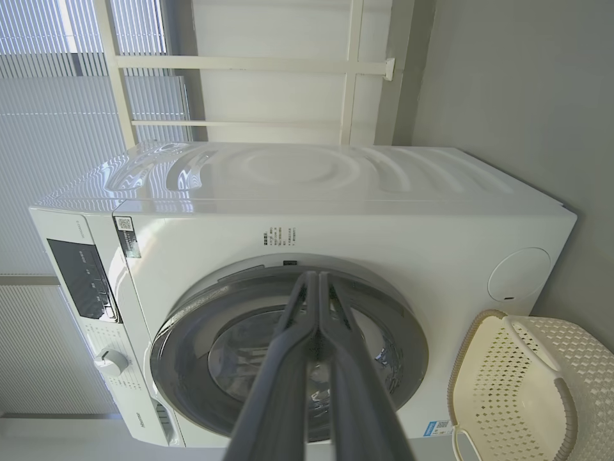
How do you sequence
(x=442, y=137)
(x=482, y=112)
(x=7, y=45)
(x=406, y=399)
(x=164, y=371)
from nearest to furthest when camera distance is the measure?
(x=164, y=371), (x=406, y=399), (x=482, y=112), (x=442, y=137), (x=7, y=45)

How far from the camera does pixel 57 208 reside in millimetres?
426

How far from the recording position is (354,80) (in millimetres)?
1053

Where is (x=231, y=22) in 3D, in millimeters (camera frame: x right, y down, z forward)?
(-249, -690, 1026)

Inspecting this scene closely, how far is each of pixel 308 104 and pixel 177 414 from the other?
994 millimetres

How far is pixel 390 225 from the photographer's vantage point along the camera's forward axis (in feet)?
1.425

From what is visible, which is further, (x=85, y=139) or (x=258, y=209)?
(x=85, y=139)

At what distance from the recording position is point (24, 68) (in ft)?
3.653

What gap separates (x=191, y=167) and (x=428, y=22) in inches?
35.79

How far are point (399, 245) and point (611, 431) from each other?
322 mm

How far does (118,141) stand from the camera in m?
1.228

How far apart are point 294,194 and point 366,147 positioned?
1.020 feet

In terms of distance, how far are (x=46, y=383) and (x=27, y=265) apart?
89.1 centimetres

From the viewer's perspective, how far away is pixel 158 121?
1.101 metres

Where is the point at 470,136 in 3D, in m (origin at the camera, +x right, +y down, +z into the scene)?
(0.412, -0.236, 0.781)

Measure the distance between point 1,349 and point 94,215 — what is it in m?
2.102

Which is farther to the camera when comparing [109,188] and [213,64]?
[213,64]

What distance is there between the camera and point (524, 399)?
573 mm

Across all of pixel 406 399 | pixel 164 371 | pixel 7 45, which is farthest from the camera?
pixel 7 45

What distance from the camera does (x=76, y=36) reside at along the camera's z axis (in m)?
1.075

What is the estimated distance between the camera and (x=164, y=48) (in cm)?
105.4

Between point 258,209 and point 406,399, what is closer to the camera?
point 258,209

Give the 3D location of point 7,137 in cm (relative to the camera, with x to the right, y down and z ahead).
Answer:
(-120.6, -37.6, 121.8)
